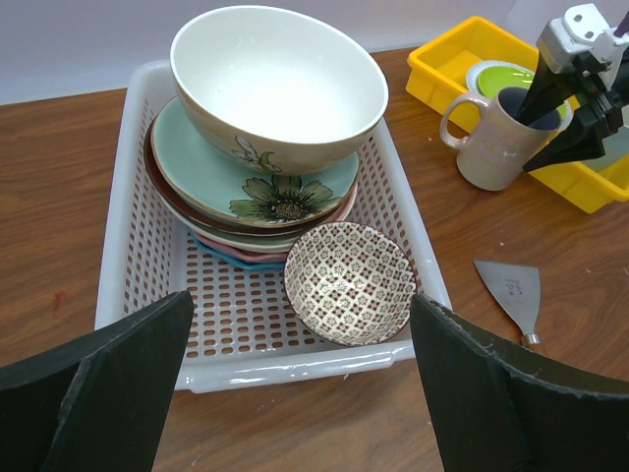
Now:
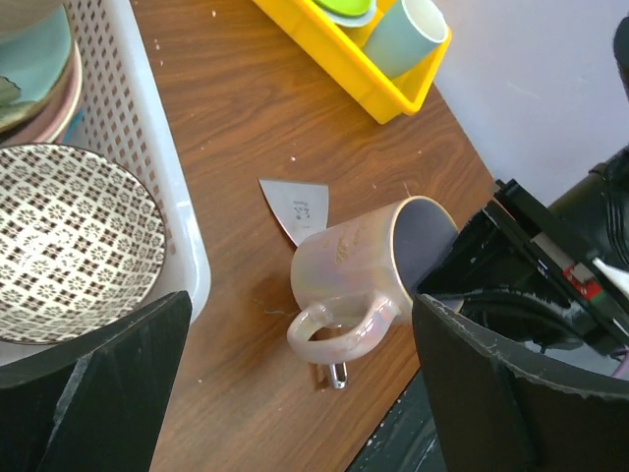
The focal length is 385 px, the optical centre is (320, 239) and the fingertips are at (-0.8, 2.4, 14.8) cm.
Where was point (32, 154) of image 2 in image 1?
[336, 228]
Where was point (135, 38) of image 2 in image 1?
[394, 156]
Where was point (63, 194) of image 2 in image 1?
[344, 257]
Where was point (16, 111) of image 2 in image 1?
[332, 202]
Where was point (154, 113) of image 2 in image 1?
[408, 201]
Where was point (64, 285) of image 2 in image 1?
[341, 319]
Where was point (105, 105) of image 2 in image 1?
[369, 201]
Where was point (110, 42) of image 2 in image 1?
[377, 161]
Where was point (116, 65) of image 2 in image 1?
[380, 174]
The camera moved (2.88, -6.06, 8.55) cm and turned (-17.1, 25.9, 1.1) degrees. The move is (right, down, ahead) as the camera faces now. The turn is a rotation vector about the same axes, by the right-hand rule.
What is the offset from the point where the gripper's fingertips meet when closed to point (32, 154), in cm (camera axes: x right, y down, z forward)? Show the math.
Match in image 1: (336, 228)
Lens distortion: small
With the camera's turn undone = (336, 228) rotated by (17.1, -25.9, -1.1) degrees = (145, 101)
Shift in x = 145 − 32 = 113 px
Pixels from centre = 145 − 320 = -175 px
Depth = (focal length × move right − pixels from centre × move ahead) ÷ shift = (385 × 2.88 − (-175) × 8.55) ÷ 113 = (1108.8 − (-1496.25)) ÷ 113 = 2605.05 ÷ 113 = 23.1 cm
Right of the camera ≈ -17.6 cm
Down from the camera ≈ -5.1 cm
From the fingertips = (right, down, depth) − fingertips = (-17.6, -5.1, 23.1) − (-0.8, 2.4, 14.8) = (-16.8, -7.5, 8.3) cm
Between the fingers? no
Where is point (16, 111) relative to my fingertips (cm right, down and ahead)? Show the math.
Match in image 1: (332, 202)
Lens distortion: small
With the camera's turn undone = (332, 202) rotated by (17.1, -25.9, -1.1) degrees = (137, 68)
Shift in x = 137 − 16 = 121 px
Pixels from centre = 137 − 320 = -183 px
Depth = (focal length × move right − pixels from centre × move ahead) ÷ shift = (385 × 2.88 − (-183) × 8.55) ÷ 121 = (1108.8 − (-1564.65)) ÷ 121 = 2673.45 ÷ 121 = 22.1 cm
Right of the camera ≈ -17.8 cm
Down from the camera ≈ -7.4 cm
From the fingertips = (right, down, depth) − fingertips = (-17.8, -7.4, 22.1) − (-0.8, 2.4, 14.8) = (-17.0, -9.8, 7.3) cm
Between the fingers? no
